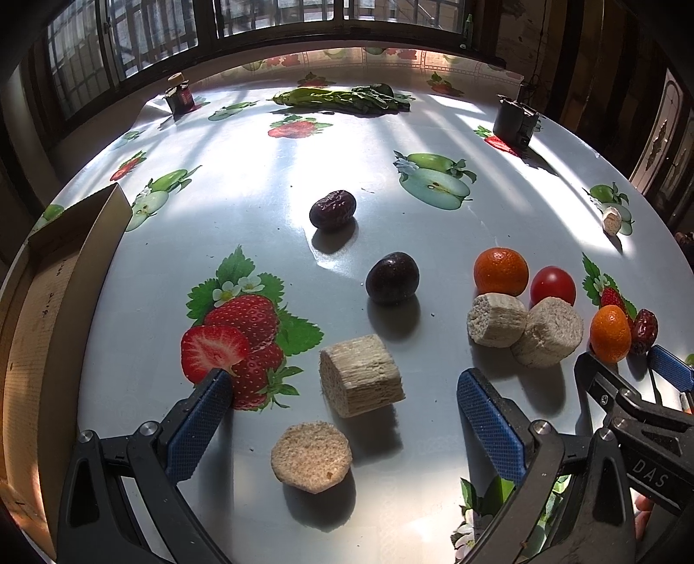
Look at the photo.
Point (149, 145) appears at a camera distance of 298mm.
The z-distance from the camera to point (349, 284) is 139mm.
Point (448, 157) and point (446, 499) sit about 267mm from each other.
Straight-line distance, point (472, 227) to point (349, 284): 98mm.
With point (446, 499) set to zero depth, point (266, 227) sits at 84mm.
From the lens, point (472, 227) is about 165mm away.
